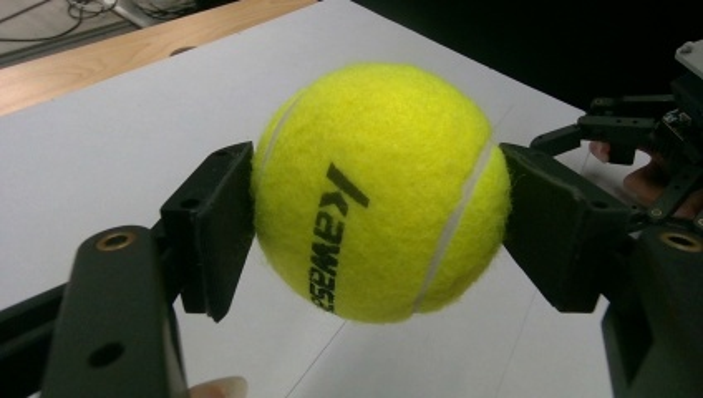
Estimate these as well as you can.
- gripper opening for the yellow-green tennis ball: 0.064 m
